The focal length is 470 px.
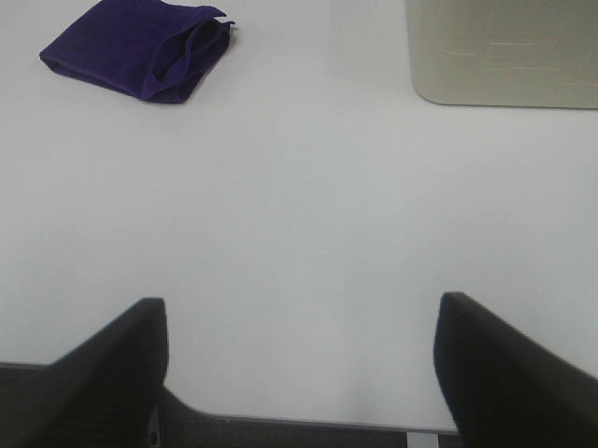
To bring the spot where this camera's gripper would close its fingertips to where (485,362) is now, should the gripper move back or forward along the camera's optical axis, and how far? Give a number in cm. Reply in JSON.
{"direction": "back", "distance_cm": 2.6}

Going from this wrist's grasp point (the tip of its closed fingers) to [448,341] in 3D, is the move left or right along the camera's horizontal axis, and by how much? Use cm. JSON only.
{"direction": "right", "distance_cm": 3.5}

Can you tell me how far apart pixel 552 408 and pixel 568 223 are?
1.114 feet

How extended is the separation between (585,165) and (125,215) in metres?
0.39

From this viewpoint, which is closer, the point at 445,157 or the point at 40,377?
the point at 40,377

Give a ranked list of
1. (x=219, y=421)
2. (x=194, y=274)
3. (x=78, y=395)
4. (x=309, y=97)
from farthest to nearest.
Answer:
1. (x=309, y=97)
2. (x=194, y=274)
3. (x=219, y=421)
4. (x=78, y=395)

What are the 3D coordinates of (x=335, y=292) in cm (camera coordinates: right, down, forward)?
(2.7, 6.3, 34.5)

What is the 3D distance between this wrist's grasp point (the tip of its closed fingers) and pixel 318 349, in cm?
21.4

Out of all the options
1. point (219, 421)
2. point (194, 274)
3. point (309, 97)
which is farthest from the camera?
point (309, 97)

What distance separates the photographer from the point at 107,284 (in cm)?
36.2

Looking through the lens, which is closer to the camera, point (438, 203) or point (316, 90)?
point (438, 203)

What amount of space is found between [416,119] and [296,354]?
23.9cm

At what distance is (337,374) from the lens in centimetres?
31.4

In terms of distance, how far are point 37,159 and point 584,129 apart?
1.620ft

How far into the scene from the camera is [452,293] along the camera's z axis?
0.12 m

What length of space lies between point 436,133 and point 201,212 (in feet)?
0.72

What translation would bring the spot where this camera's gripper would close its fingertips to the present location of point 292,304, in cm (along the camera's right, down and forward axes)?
(-0.5, 4.0, 22.1)

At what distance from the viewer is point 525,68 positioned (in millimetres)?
386

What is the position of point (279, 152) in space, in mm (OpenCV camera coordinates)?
(-17, -50, 422)

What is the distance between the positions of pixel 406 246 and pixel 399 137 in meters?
0.11

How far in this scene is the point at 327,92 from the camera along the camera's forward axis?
457mm

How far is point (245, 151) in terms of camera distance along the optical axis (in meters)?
0.43

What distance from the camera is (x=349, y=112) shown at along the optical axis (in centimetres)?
44.1

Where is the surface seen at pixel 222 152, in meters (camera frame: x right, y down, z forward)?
(-0.070, -0.051, 0.429)

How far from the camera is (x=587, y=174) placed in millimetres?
388

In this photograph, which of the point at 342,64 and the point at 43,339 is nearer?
the point at 43,339

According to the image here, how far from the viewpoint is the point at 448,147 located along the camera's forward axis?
412 millimetres
